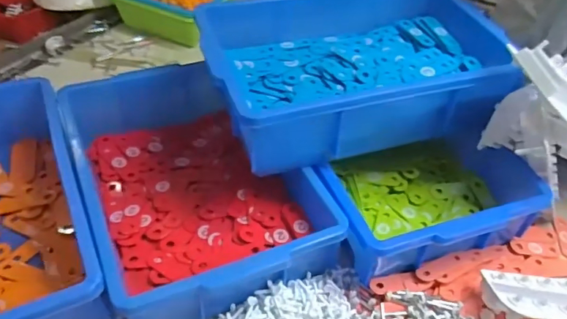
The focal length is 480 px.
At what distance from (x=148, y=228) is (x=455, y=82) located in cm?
40.3

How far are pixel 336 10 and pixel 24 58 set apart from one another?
21.89 inches

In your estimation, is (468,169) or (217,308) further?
(468,169)

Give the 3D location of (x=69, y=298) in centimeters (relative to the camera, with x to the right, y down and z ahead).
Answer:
(-18.8, 12.3, 42.8)

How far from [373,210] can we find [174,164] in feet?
0.926

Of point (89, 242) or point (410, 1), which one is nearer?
point (89, 242)

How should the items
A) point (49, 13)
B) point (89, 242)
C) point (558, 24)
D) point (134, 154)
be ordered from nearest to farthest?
1. point (89, 242)
2. point (558, 24)
3. point (134, 154)
4. point (49, 13)

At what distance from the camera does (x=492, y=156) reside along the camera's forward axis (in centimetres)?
60.1

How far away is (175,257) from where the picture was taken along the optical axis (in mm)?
540

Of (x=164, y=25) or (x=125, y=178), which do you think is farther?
(x=164, y=25)

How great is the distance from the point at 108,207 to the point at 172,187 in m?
0.080

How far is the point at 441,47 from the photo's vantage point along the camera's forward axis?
0.674m

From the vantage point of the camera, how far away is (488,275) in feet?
1.638

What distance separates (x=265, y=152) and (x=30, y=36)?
0.648 metres

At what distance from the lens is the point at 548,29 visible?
1.956ft

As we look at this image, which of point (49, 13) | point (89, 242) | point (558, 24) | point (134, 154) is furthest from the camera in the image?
point (49, 13)

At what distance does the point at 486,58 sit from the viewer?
2.044 feet

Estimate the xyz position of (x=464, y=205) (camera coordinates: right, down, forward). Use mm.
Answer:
(244, 62, 622)

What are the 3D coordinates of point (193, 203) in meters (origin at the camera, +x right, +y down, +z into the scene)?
(-0.112, 0.056, 0.602)

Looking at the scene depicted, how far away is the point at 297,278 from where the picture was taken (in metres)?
0.535

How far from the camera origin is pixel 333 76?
63.5 centimetres

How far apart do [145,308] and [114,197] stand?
0.757 ft

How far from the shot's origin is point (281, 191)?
61.1 cm
